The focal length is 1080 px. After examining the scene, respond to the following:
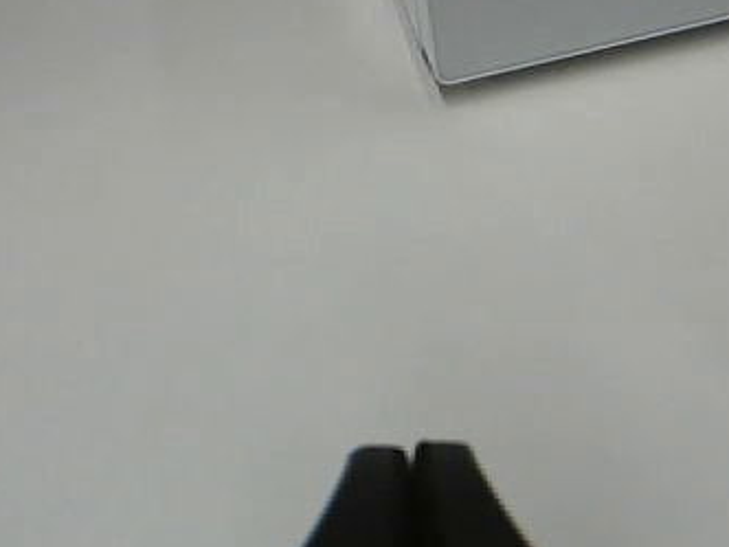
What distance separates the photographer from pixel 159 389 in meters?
0.460

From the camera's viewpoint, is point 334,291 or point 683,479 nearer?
point 683,479

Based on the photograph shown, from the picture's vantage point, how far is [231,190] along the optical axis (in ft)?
1.742

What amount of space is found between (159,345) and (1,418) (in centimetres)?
7.0

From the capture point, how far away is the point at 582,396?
0.423 metres

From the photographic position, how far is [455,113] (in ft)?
1.769

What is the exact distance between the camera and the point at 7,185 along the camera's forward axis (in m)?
0.559

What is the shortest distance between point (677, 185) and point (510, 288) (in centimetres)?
9.4

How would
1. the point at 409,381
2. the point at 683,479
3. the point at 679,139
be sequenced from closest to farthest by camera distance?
the point at 683,479 < the point at 409,381 < the point at 679,139

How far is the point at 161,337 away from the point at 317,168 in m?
0.115

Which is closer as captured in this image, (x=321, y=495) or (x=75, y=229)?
(x=321, y=495)

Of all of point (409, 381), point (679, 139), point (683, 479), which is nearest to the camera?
point (683, 479)

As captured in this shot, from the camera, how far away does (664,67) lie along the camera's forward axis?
21.12 inches

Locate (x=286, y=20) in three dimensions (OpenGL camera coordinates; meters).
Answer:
(-0.044, 0.143, -0.612)

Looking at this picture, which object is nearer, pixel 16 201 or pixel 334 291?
pixel 334 291

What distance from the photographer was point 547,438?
414mm

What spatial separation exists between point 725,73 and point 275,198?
229 mm

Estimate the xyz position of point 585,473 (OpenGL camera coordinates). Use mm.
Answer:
(82, -74, -402)

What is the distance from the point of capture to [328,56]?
58.5cm

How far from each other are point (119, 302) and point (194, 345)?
0.157 ft

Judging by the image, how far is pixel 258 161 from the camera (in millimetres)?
541

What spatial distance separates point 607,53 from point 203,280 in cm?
23.5

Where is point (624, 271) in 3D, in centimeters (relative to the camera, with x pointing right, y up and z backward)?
(11.1, 0.1, -45.8)
